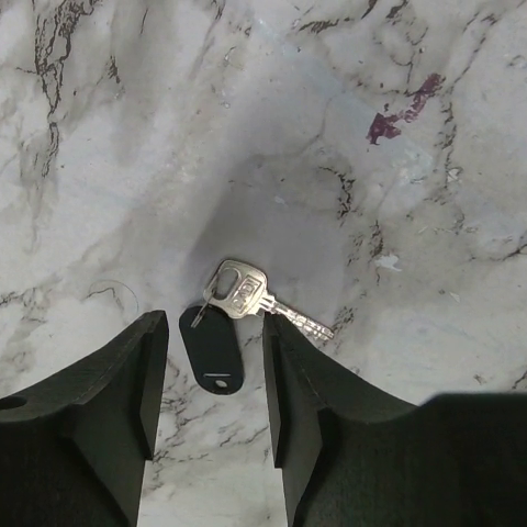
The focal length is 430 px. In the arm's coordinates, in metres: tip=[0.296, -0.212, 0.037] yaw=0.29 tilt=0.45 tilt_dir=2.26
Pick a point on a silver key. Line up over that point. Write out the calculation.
Silver key: pixel (248, 295)
Going straight down, the gripper lands at: (227, 292)
Error right in the image ≈ 0.008 m
Error up in the image ≈ -0.001 m
Image right, in the arm's axes = (cos(yaw), sin(yaw)) = (cos(0.29), sin(0.29)) = (0.958, 0.286)
Image up, in the arm's axes = (-sin(yaw), cos(yaw)) = (-0.286, 0.958)
Move = error right × image right + error up × image up = 0.008 × (0.958, 0.286) + (-0.001) × (-0.286, 0.958) = (0.008, 0.001) m
New position = tip + move = (0.296, -0.212) + (0.008, 0.001) = (0.304, -0.211) m
Distance to move = √(0.008² + 0.001²) = 0.008 m
Lined up to begin with (within 0.02 m)? 0.008 < 0.02, so yes
